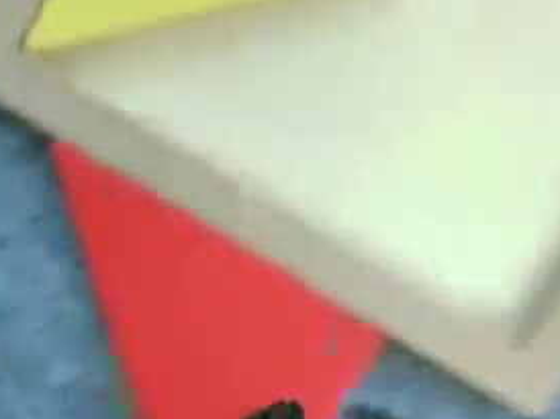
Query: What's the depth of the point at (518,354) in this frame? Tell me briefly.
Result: The point at (518,354) is at a depth of 16.3cm.
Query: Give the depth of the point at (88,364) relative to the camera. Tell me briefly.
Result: From the viewpoint of this photo, the point at (88,364) is 17.9cm away.
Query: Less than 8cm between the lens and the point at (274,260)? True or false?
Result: False.
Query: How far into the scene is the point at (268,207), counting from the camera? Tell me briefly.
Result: From the viewpoint of this photo, the point at (268,207) is 16.3cm away.
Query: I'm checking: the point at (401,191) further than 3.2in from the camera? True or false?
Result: True.
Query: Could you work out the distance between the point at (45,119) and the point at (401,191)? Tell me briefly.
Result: The actual distance between the point at (45,119) and the point at (401,191) is close to 6.2cm.
